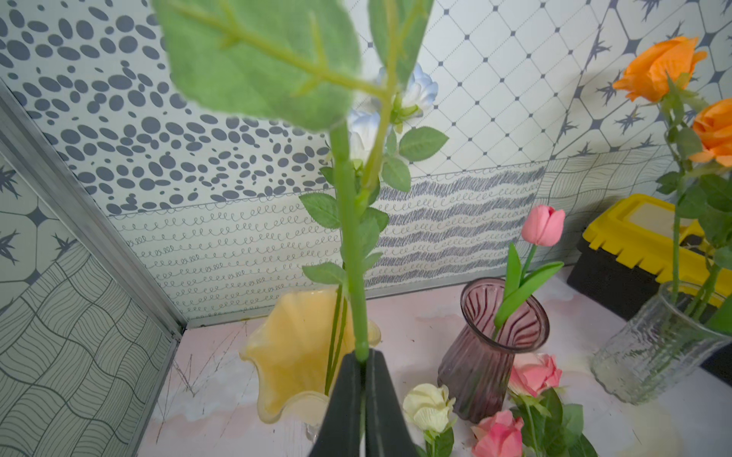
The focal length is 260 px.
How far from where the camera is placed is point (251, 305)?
1.956 ft

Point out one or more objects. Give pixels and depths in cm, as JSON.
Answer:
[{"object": "cream-yellow ruffled vase", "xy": [290, 339], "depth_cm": 32.7}]

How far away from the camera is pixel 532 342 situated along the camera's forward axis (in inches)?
11.48

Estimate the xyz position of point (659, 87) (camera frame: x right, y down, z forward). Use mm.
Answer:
(366, -155, 315)

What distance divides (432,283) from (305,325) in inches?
14.92

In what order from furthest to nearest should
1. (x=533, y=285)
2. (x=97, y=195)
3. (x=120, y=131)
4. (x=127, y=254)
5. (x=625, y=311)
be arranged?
(x=625, y=311)
(x=127, y=254)
(x=97, y=195)
(x=120, y=131)
(x=533, y=285)

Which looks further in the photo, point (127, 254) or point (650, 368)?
point (127, 254)

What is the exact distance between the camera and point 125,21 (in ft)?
0.97

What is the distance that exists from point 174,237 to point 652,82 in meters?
0.74

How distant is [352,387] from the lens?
75mm

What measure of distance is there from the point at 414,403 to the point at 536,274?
9.89 inches

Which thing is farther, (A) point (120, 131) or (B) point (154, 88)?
(A) point (120, 131)

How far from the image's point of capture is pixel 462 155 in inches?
18.07

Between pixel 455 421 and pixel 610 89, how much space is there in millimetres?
561

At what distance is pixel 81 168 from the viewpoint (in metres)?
0.38

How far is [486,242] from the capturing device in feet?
1.96

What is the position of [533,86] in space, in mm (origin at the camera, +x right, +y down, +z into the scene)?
(274, -203, 410)

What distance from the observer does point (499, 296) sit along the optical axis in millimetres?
346
